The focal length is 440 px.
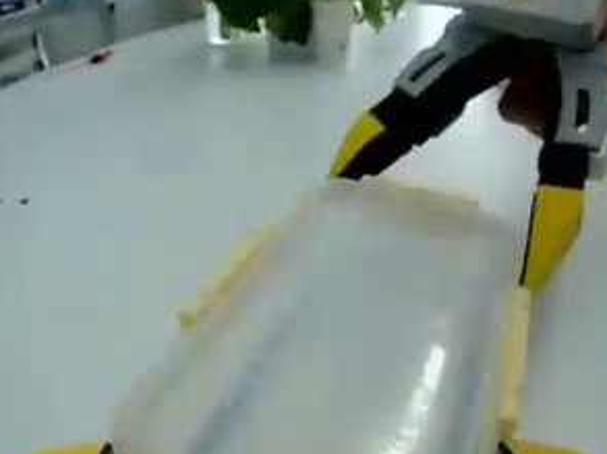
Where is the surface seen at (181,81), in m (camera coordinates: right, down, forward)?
(-0.195, -0.233, 0.659)

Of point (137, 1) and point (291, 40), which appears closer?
point (291, 40)

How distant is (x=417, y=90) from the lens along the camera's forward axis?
0.225 m

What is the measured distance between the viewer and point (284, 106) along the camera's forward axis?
53.4 cm

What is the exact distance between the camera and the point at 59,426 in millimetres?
177

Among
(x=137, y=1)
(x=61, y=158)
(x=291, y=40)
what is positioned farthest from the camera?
(x=137, y=1)

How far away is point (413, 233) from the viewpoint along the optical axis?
0.721 feet

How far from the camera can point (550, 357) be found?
0.692ft

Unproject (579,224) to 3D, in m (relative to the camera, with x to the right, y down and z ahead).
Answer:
(0.113, -0.002, 0.156)

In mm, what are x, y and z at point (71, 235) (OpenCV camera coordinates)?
(-182, 5, 312)

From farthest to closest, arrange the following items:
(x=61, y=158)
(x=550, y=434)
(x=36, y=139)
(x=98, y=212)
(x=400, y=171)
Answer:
(x=36, y=139), (x=61, y=158), (x=400, y=171), (x=98, y=212), (x=550, y=434)

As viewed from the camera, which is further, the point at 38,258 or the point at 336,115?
the point at 336,115

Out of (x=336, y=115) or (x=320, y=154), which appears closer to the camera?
(x=320, y=154)

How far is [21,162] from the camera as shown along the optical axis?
433 millimetres

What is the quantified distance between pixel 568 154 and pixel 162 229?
269 mm

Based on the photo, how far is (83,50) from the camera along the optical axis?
98.96 inches

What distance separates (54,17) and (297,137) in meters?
2.758

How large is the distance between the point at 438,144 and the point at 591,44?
0.275 m

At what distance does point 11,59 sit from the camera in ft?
7.187

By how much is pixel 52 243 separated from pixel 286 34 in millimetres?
559

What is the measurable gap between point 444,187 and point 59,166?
386mm

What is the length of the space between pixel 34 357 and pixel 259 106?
1.333 feet

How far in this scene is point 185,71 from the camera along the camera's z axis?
71.3cm
